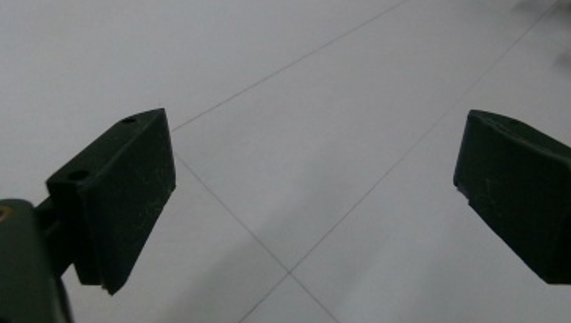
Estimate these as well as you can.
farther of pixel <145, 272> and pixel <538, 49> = pixel <538, 49>
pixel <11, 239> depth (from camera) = 6 centimetres
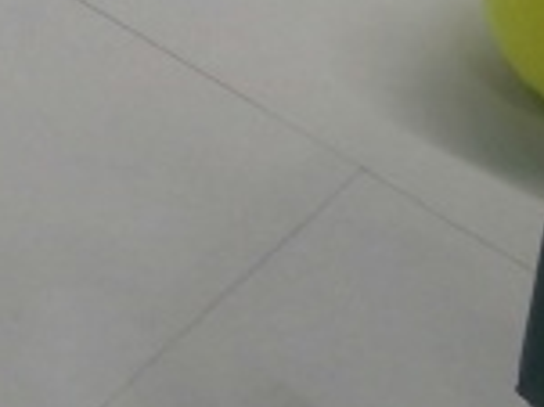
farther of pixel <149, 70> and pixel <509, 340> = pixel <149, 70>
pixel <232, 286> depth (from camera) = 15 centimetres
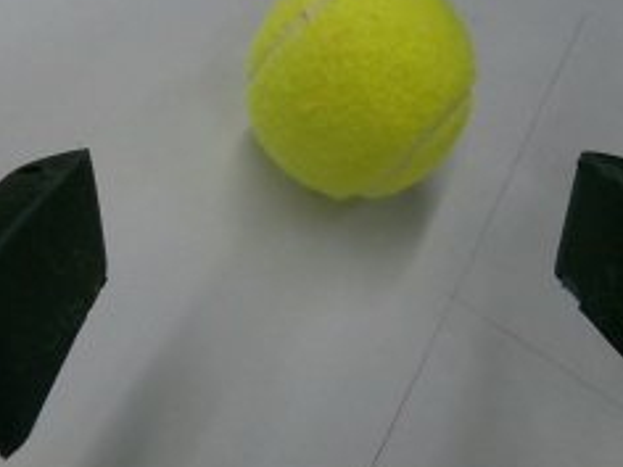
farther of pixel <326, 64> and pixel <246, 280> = pixel <246, 280>
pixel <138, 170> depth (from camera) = 18 centimetres
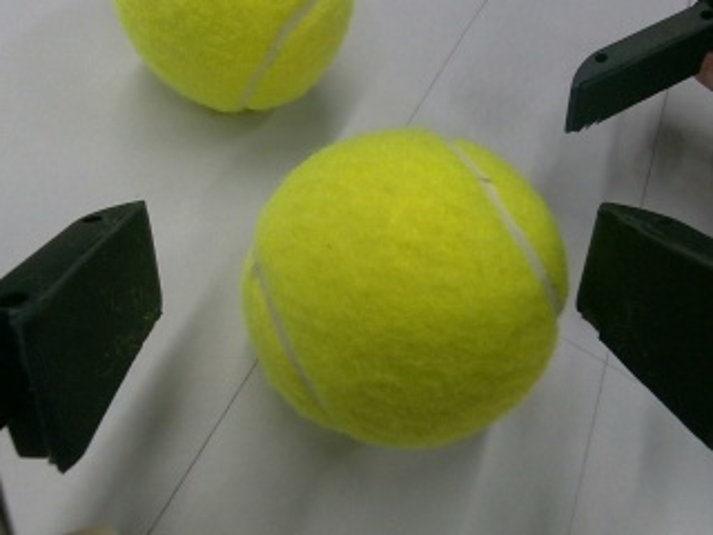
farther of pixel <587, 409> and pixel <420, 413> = pixel <587, 409>
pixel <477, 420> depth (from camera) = 9 centimetres
